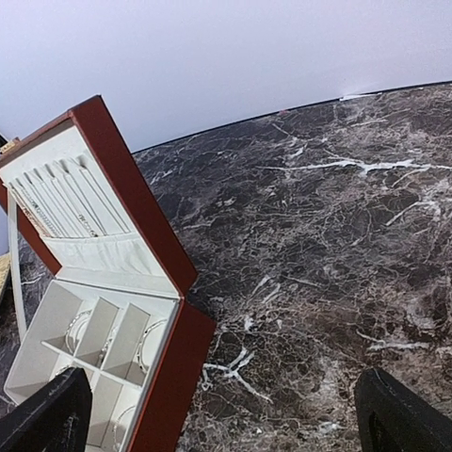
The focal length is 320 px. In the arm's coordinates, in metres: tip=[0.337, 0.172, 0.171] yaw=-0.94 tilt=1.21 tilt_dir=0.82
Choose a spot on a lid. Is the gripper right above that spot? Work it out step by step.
Lid: at (91, 217)
Spot straight below the gripper: (321, 424)
Error right in the picture ≈ -0.154 m
Error up in the picture ≈ 0.171 m
Picture right, in the arm's axes = (cos(yaw), sin(yaw)) = (cos(-0.94), sin(-0.94)) = (0.590, -0.808)
Picture up, in the arm's axes = (-sin(yaw), cos(yaw)) = (0.808, 0.590)
Move = error right × picture right + error up × picture up = -0.154 × (0.590, -0.808) + 0.171 × (0.808, 0.590) = (0.047, 0.225) m
Goal = tip + move = (0.337, 0.172) + (0.047, 0.225) = (0.384, 0.397) m
Distance to move = √(0.047² + 0.225²) = 0.230 m
Lined up (within 0.02 m)? 0.230 ≥ 0.02, so no
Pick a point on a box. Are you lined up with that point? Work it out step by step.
Box: at (112, 267)
Spot straight below the gripper: (321, 424)
Error right in the picture ≈ -0.172 m
Error up in the picture ≈ 0.154 m
Picture right, in the arm's axes = (cos(yaw), sin(yaw)) = (cos(-0.94), sin(-0.94)) = (0.590, -0.808)
Picture up, in the arm's axes = (-sin(yaw), cos(yaw)) = (0.808, 0.590)
Move = error right × picture right + error up × picture up = -0.172 × (0.590, -0.808) + 0.154 × (0.808, 0.590) = (0.023, 0.230) m
Goal = tip + move = (0.337, 0.172) + (0.023, 0.230) = (0.360, 0.402) m
Distance to move = √(0.023² + 0.230²) = 0.231 m
Lined up (within 0.02 m)? 0.231 ≥ 0.02, so no
